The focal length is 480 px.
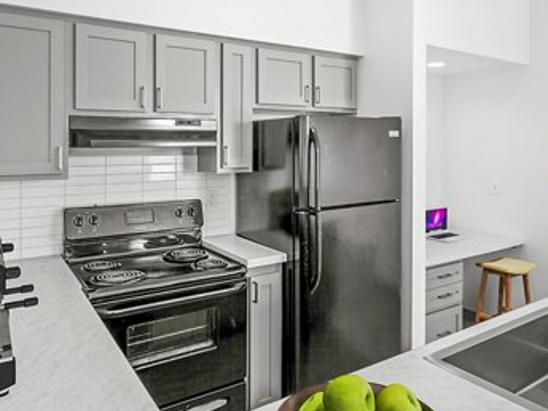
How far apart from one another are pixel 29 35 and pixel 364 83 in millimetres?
1974

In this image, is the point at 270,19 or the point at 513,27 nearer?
the point at 270,19

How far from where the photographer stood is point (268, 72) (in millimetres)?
2864

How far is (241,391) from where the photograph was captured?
243cm

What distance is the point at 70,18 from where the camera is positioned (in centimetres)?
231

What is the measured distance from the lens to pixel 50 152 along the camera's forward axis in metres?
2.26

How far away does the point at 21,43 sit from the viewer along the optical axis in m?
2.18

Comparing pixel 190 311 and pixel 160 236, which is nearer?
pixel 190 311

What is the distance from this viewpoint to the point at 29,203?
248cm

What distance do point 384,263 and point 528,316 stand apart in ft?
4.30

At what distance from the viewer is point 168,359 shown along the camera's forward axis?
7.21 feet

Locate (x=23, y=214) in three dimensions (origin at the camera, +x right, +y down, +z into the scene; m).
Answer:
(-1.28, 0.04, 2.47)

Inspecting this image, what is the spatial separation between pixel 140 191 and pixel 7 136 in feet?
2.59

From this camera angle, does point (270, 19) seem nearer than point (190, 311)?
No

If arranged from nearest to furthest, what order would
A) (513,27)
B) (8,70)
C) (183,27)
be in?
1. (8,70)
2. (183,27)
3. (513,27)

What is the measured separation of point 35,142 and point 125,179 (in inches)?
23.0

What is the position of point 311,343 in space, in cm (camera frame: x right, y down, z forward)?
(20, 74, 257)

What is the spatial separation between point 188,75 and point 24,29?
0.79 meters

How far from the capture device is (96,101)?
2.34 meters

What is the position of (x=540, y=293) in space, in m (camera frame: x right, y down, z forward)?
(2.05, 0.68, 3.63)

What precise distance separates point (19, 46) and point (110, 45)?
1.32 ft

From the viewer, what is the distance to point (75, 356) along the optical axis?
1.31 metres

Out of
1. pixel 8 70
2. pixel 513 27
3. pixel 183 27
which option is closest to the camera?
pixel 8 70
